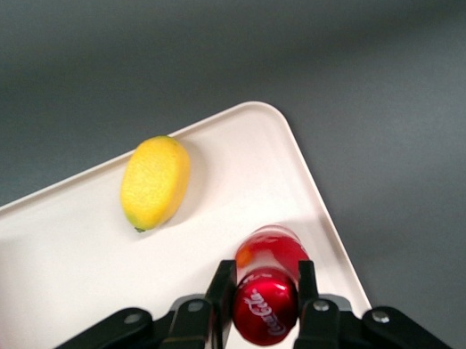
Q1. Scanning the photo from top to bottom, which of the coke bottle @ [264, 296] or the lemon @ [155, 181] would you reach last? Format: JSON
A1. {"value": "the coke bottle"}

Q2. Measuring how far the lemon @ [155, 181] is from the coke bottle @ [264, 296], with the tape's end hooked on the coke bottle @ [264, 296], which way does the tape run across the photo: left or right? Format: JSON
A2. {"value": "left"}

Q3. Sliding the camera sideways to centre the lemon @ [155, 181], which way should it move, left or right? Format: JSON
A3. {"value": "left"}

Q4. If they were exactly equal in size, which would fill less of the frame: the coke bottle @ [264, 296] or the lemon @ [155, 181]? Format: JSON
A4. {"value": "the lemon"}

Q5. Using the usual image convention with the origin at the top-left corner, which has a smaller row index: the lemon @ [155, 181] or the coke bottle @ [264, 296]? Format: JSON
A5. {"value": "the lemon"}

